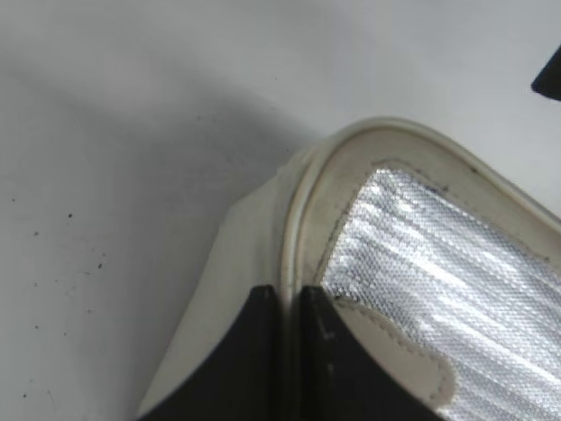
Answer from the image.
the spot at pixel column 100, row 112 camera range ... 10.7 in.
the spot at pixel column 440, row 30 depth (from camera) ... 12.6 in.
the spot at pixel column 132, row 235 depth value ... 10.5 in.
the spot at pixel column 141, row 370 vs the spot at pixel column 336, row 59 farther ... The spot at pixel column 336, row 59.
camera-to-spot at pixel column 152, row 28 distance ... 11.1 in.
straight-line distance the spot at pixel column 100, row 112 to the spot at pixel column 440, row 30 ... 9.5 in.
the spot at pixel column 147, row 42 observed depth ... 11.1 in.
